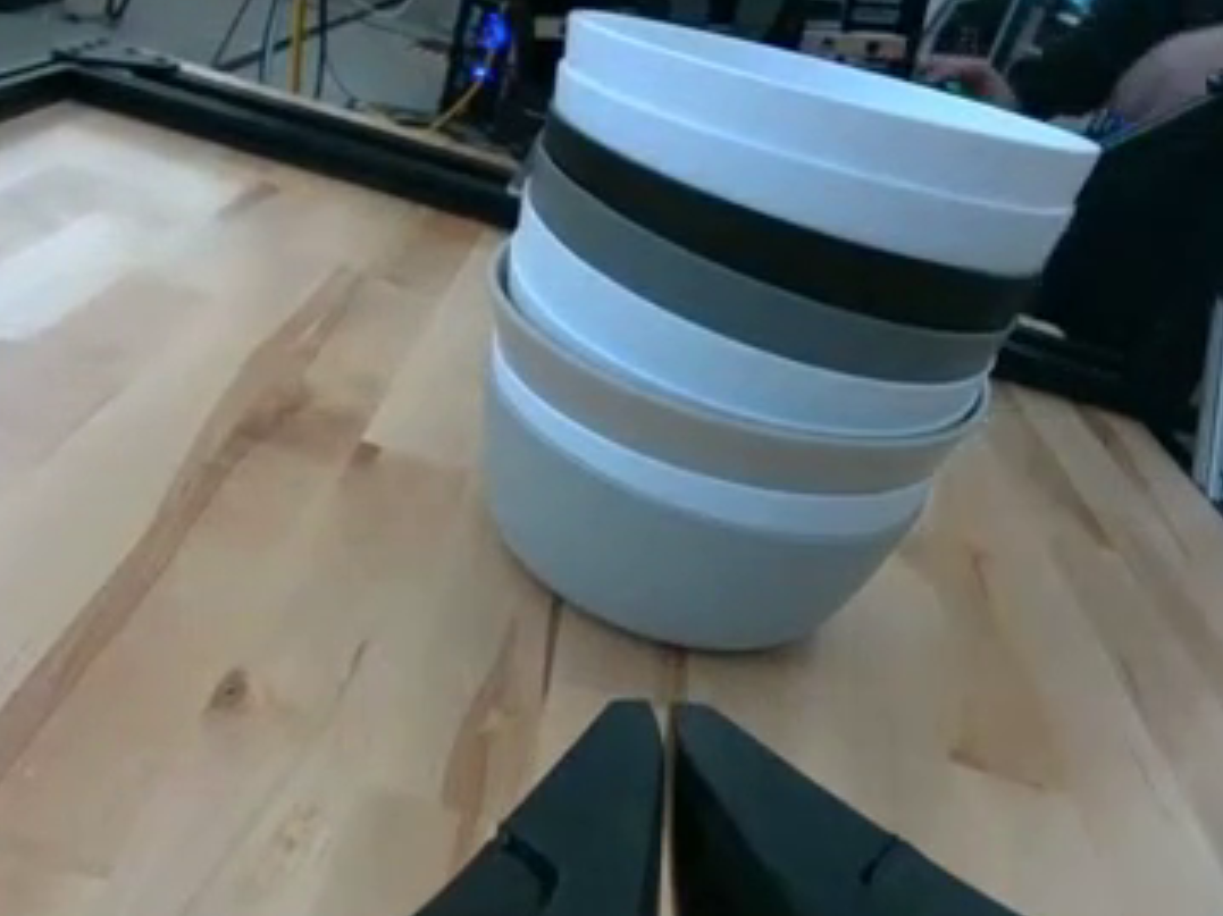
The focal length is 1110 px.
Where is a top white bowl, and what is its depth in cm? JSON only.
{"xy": [805, 103], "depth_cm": 23.7}
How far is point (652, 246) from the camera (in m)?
0.27
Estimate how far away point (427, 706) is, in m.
0.27
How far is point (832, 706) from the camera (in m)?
0.32
